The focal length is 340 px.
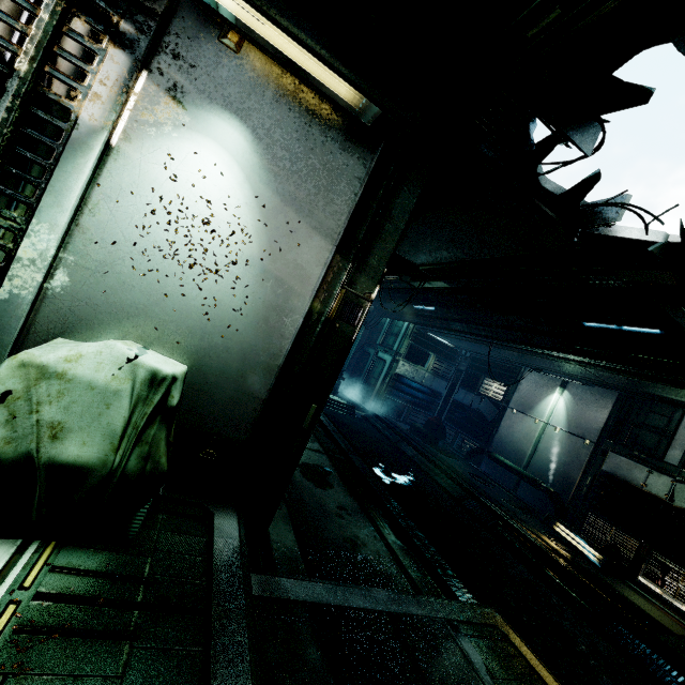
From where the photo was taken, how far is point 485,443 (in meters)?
13.7

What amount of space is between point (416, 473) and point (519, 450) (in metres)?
4.41

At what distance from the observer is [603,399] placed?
10.7m

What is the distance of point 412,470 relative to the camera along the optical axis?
35.7 ft

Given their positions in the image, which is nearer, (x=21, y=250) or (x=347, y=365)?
(x=21, y=250)

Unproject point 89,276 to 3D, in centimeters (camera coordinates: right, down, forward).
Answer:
(-164, -43, 221)

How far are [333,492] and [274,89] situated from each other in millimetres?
5262

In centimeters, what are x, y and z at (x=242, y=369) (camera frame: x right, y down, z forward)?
(-77, 21, 263)

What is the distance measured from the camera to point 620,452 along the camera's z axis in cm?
973

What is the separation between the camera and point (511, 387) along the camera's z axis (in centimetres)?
1372

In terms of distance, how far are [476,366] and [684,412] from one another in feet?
24.6

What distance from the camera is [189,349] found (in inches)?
97.7

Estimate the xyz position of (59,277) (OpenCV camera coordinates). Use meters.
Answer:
(-1.79, -0.41, 2.16)

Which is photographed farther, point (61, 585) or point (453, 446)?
point (453, 446)

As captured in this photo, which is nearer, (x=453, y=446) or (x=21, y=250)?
(x=21, y=250)

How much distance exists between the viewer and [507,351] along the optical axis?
39.4ft

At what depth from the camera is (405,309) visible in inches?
602

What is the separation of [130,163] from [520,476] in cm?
1299

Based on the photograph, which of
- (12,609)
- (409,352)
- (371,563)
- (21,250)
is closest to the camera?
(12,609)

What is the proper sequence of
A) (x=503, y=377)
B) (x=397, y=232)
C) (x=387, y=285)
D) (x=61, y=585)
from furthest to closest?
(x=503, y=377), (x=387, y=285), (x=397, y=232), (x=61, y=585)

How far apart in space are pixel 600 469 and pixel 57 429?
12.6 m

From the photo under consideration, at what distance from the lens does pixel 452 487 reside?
382 inches

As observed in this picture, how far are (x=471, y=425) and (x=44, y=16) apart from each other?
51.5ft
